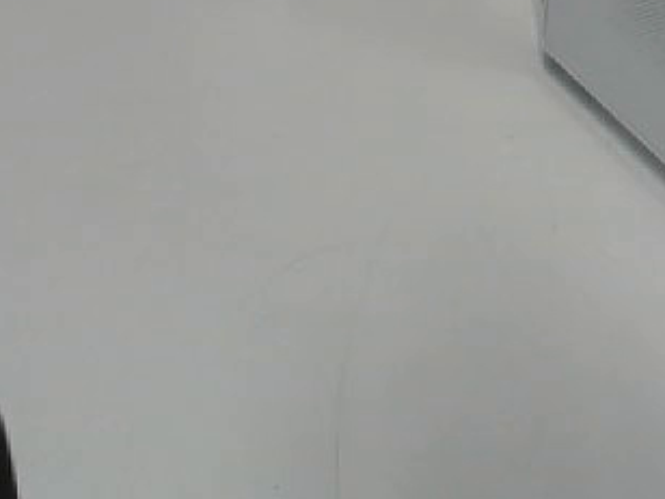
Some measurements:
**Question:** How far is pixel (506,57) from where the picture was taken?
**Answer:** The camera is separated from pixel (506,57) by 0.558 m.

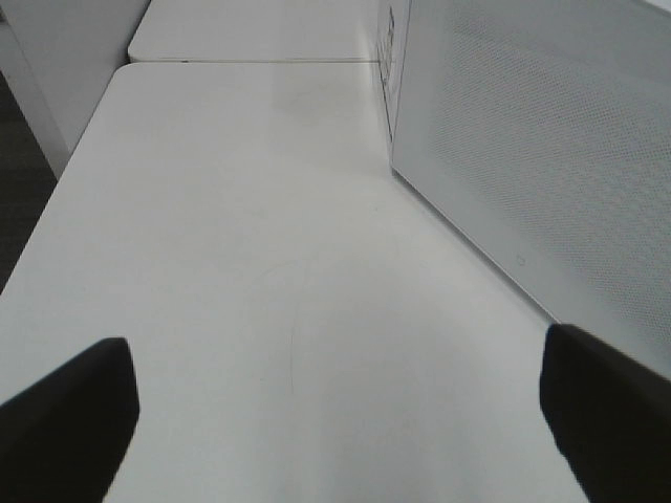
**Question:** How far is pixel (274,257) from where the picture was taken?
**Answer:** The camera is separated from pixel (274,257) by 0.483 m.

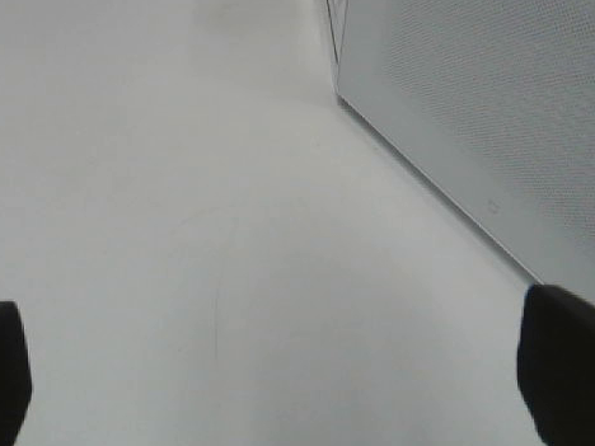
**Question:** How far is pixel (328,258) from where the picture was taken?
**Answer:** The camera is separated from pixel (328,258) by 0.455 m.

